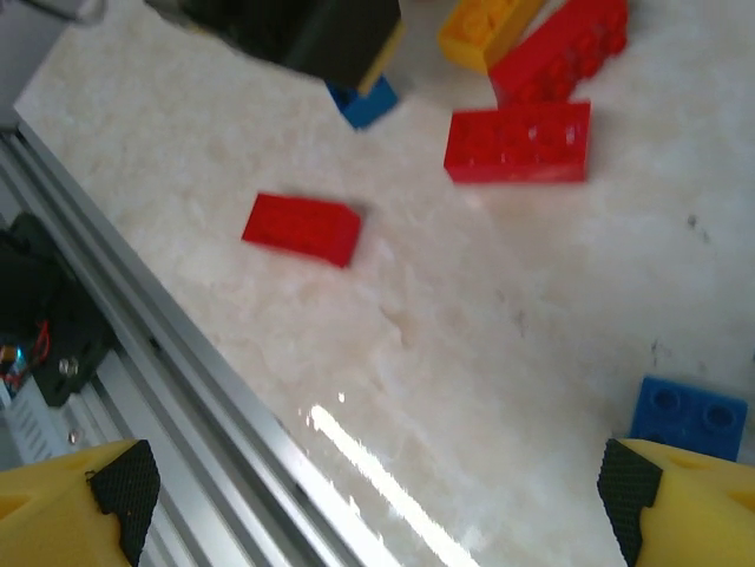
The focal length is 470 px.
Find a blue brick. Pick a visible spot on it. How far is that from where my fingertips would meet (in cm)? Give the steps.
Where the fingertips would meet: at (380, 464), depth ≈ 9.3 cm
Blue brick: at (366, 104), depth ≈ 26.4 cm
Forward = object depth - fingertip depth = 26.4 - 9.3 = 17.1 cm
Right of the fingertips ≈ -0.7 cm
Down from the fingertips ≈ -14.0 cm
Straight-line distance = √(forward² + right² + down²) = √(17.1² + (-0.7)² + (-14.0)²) = 22.1 cm
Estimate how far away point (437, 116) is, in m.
0.262
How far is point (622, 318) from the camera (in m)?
0.196
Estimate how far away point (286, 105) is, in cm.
31.8
